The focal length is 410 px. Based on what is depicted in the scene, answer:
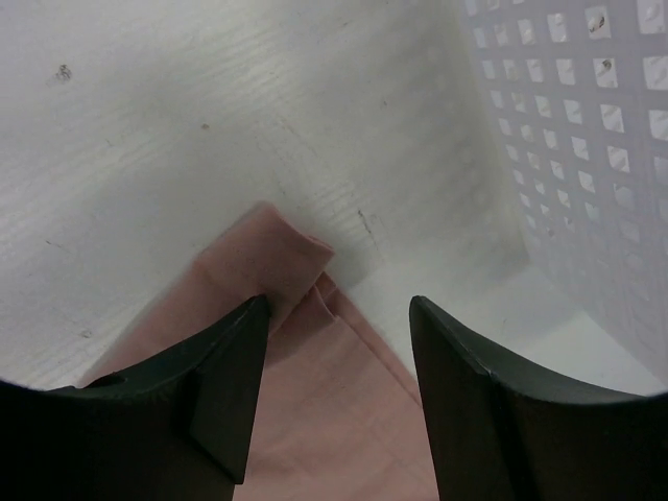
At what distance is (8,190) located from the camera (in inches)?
4.84

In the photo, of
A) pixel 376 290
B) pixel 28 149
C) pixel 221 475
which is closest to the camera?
pixel 221 475

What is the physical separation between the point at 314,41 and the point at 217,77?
0.035 m

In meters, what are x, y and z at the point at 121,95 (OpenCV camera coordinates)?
(-0.068, -0.050, 0.125)

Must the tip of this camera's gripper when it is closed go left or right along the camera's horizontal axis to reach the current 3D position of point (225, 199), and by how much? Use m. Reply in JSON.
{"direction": "left", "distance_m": 0.040}

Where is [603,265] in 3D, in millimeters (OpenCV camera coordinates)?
(82, 3, 127)

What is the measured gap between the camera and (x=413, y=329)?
146mm

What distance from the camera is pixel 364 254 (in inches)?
6.72

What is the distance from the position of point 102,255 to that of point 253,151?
0.202ft

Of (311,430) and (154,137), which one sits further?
(311,430)

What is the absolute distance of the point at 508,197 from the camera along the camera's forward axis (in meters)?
0.186

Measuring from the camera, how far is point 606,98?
0.296ft

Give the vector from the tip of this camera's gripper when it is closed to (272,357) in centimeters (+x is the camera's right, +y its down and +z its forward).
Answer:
(-2.7, 2.3, 1.9)

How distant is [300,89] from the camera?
142 mm

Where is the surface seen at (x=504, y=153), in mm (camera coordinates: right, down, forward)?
(66, -42, 166)

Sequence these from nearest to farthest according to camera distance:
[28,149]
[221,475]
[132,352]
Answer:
[221,475], [28,149], [132,352]

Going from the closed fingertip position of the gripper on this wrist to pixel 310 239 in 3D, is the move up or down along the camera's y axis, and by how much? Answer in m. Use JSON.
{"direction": "up", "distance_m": 0.025}

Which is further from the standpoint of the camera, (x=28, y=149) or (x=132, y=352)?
(x=132, y=352)

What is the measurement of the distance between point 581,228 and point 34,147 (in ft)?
0.559

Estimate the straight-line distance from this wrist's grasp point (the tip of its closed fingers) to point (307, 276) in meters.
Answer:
0.018

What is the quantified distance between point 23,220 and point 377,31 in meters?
0.132

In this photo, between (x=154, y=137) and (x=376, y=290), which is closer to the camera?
(x=154, y=137)

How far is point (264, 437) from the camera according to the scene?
181 millimetres

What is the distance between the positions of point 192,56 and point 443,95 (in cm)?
9.2

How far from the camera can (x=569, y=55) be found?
95 mm

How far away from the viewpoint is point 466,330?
10.9 cm

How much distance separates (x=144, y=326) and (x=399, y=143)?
4.62 inches
